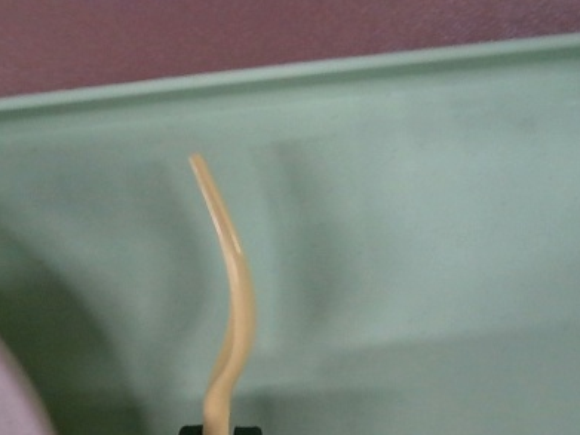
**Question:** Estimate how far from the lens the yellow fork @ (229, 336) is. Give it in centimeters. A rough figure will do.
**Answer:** Approx. 16cm.

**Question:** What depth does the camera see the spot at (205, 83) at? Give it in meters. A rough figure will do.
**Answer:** Approx. 0.15m.

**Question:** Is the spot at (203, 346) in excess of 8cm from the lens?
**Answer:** Yes.

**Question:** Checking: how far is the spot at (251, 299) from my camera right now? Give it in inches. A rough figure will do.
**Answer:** Approx. 6in.

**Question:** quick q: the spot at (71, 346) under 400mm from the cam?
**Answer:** Yes.

